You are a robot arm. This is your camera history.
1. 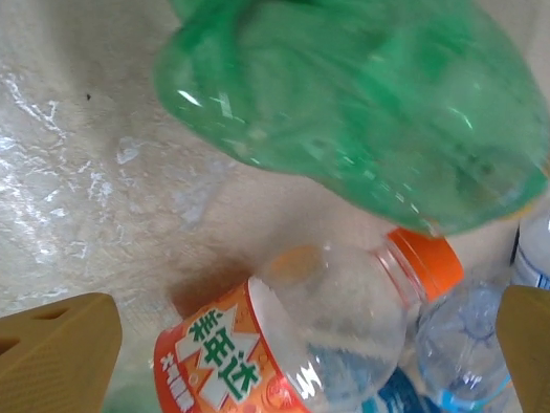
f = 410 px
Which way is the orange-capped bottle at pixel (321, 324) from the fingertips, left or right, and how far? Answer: right 0.006 meters
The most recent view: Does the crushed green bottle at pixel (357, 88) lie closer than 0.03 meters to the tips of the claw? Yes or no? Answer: no
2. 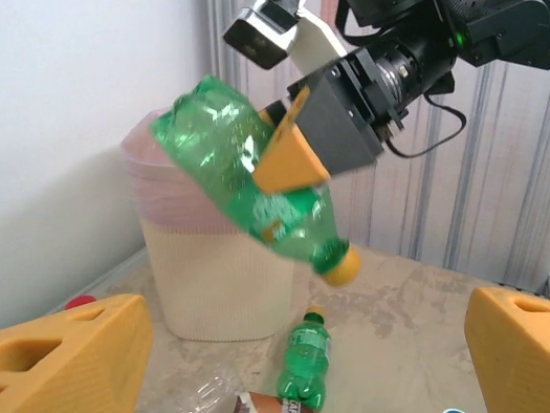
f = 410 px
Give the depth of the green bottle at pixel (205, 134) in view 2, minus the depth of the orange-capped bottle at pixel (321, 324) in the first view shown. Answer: 0.088 meters
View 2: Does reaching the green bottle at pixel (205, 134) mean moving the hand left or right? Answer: left
